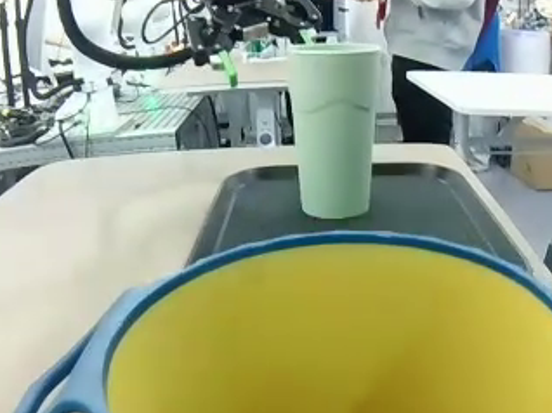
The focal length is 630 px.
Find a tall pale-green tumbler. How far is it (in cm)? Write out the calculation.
Location: (332, 77)
Edges: (295, 131), (374, 131)
Size in the image = 374 - 295 = 79 px
Physical size ~ 7.2 cm
Distance from the camera = focal length * physical size / size in the image = 630 * 7.2 / 79 = 57.4 cm
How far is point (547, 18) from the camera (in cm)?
400.1
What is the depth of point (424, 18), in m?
2.00
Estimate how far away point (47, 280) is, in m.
0.49
